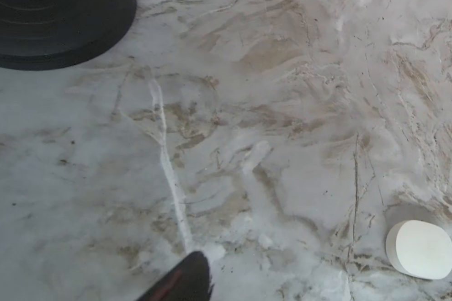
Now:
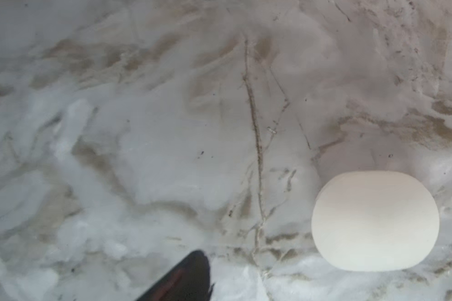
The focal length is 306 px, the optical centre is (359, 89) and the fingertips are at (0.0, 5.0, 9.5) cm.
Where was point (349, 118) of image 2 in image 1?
[403, 192]
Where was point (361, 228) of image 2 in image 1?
[419, 250]
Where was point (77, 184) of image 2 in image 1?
[251, 191]
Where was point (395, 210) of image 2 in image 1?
[437, 245]
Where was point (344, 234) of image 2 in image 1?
[412, 253]
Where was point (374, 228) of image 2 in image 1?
[427, 253]
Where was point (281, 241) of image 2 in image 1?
[362, 258]
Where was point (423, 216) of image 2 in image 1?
[448, 254]
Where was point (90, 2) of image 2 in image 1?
[282, 89]
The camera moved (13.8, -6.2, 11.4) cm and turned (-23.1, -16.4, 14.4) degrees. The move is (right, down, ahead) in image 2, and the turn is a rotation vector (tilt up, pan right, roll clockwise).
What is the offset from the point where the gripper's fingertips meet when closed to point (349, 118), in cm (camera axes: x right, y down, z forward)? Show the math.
Match in image 1: (403, 192)
Lens distortion: small
Without the rotation = (403, 192) rotated by (23.1, 16.4, -14.4) degrees = (505, 43)
Parallax in x = 505 - 349 = 156 px
Pixels from centre = 505 - 359 = 146 px
Depth = (focal length · move right - pixels from centre · move ahead) / parallax = (306 · 13.8 - 146 · 11.4) / 156 = (4222.8 - 1664.4) / 156 = 2558.4 / 156 = 16.4 cm
Right of the camera ≈ -0.5 cm
Down from the camera ≈ 1.4 cm
Offset = (right, down, depth) - fingertips = (-0.5, 1.4, 16.4) - (0.0, 5.0, 9.5) = (-0.5, -3.6, 6.9) cm
Is that point where the fingertips would close? no
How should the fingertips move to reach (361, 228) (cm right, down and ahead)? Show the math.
Match in image 1: (419, 250)
Lens distortion: small
Without the rotation = (419, 250) rotated by (23.1, 16.4, -14.4) degrees = (530, 93)
Parallax in x = 530 - 361 = 169 px
Pixels from centre = 530 - 359 = 171 px
Depth = (focal length · move right - pixels from centre · move ahead) / parallax = (306 · 13.8 - 171 · 11.4) / 169 = (4222.8 - 1949.4) / 169 = 2273.4 / 169 = 13.5 cm
Right of the camera ≈ 0.1 cm
Down from the camera ≈ 5.7 cm
Offset = (right, down, depth) - fingertips = (0.1, 5.7, 13.5) - (0.0, 5.0, 9.5) = (0.1, 0.7, 4.0) cm
Is that point where the fingertips would close? no
